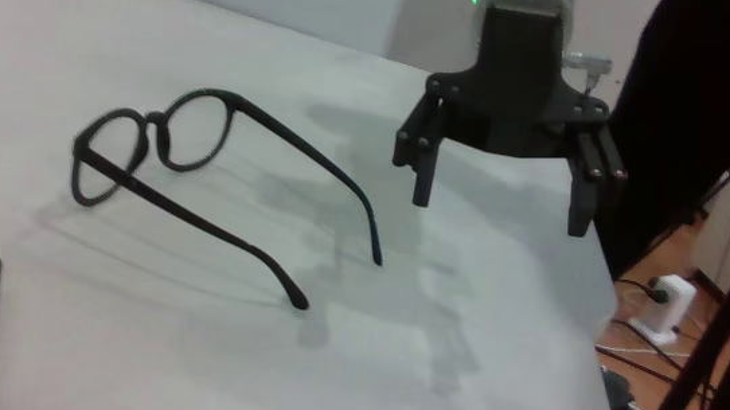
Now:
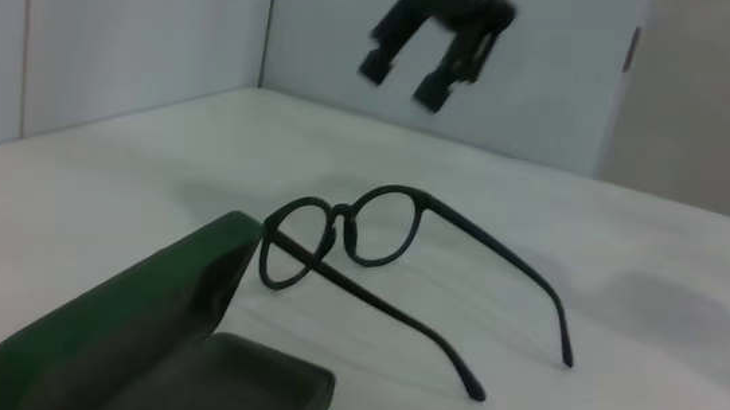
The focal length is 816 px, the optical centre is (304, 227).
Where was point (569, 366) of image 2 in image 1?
[379, 265]
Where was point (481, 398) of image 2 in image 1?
[305, 306]
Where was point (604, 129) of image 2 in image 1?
[395, 8]
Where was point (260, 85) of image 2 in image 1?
out of view
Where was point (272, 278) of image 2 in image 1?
[84, 195]
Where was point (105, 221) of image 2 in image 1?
out of view
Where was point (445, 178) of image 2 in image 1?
[247, 62]
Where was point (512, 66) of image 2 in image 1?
out of view
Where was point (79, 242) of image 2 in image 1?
out of view
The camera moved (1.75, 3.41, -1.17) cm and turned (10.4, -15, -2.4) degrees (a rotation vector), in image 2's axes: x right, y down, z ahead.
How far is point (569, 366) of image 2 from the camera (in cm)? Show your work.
In image 1: (379, 265)
Lens distortion: small
Without the rotation = (379, 265) rotated by (-10.4, 15, 2.4) degrees = (606, 433)
Shift in y = 433 - 366 = 67 px
Pixels from centre = 433 - 227 = 206 px
Depth = (focal length × move down - pixels from centre × move ahead) / shift = (816 × 3.41 - 206 × (-1.17)) / 67 = (2782.56 - (-241.02)) / 67 = 3023.58 / 67 = 45.1 cm
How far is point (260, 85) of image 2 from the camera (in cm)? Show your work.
In image 1: out of view, so can't triangulate
Depth by eye ≈ 97.4 cm
